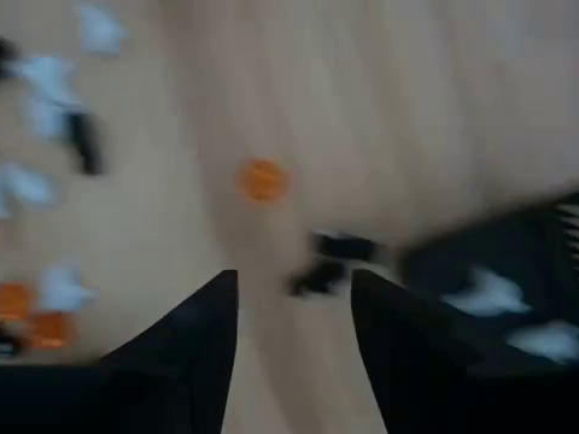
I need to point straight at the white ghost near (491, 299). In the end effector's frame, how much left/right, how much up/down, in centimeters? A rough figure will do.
Go 12 cm to the right and 6 cm down.

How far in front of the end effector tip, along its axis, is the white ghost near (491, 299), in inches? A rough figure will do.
3 in more.

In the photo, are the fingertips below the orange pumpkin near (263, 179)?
Yes.

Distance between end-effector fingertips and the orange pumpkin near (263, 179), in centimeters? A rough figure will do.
I'd put it at 11 cm.

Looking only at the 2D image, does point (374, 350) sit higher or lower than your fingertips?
In the 2D image, point (374, 350) appears lower than the fingertips.

